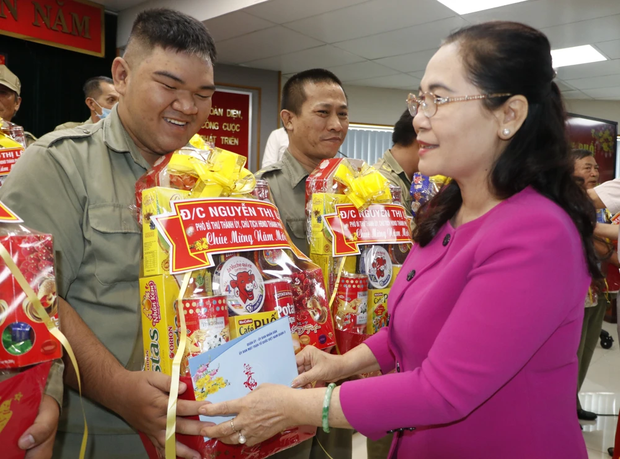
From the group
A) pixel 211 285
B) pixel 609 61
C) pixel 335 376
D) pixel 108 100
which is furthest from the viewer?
pixel 609 61

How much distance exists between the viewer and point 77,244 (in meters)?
1.17

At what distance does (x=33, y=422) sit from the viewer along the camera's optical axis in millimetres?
837

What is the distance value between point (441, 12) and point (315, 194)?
4385mm

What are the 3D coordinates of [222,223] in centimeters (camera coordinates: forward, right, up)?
(104, -19, 1)

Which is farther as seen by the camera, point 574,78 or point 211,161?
point 574,78

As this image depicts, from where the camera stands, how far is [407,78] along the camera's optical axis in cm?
779

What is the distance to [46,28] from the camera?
5.27 metres

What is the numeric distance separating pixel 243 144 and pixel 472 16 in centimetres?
360

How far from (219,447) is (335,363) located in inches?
14.4

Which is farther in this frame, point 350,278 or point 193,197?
point 350,278

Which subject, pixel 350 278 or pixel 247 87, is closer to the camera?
pixel 350 278

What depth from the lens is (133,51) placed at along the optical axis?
132cm

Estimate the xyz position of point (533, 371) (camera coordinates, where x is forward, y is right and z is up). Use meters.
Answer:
(1.02, 0.47, -0.30)

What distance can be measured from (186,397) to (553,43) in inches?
254

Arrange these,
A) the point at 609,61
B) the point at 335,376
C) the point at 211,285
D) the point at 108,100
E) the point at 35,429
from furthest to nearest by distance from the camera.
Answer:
the point at 609,61, the point at 108,100, the point at 335,376, the point at 211,285, the point at 35,429

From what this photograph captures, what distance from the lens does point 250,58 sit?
673 centimetres

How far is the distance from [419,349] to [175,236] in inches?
23.1

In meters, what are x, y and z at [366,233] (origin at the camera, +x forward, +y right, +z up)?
(1.49, 0.17, -0.01)

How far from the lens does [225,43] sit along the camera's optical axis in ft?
19.9

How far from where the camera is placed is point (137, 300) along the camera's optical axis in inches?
48.2

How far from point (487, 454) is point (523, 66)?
824 millimetres

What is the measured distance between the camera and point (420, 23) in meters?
5.33
